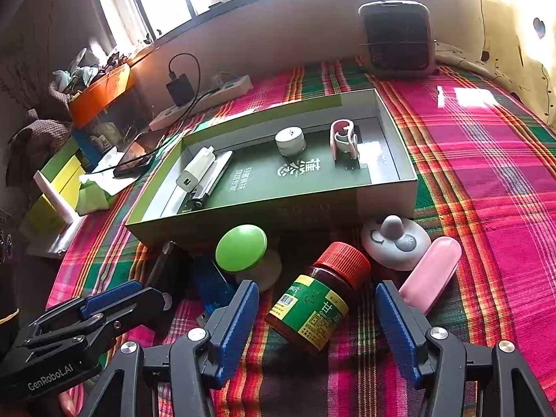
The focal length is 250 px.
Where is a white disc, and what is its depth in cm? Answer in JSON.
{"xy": [290, 141], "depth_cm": 22.1}
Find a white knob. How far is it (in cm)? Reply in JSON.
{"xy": [394, 235], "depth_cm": 12.7}
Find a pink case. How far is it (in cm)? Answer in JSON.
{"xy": [432, 273], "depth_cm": 11.0}
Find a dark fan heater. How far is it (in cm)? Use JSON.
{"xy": [396, 40], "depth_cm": 27.7}
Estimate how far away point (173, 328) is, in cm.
14.4
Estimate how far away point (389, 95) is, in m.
0.290
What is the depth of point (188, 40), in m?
0.428
